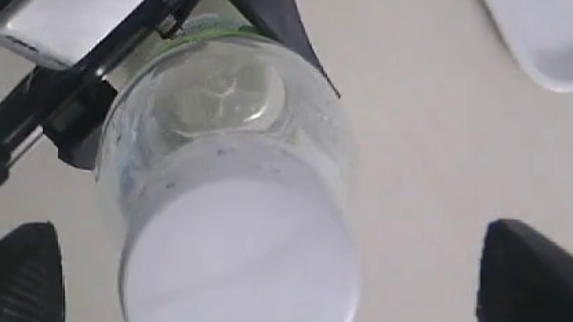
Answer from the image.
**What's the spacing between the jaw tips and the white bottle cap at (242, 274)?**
That's about 0.2 in.

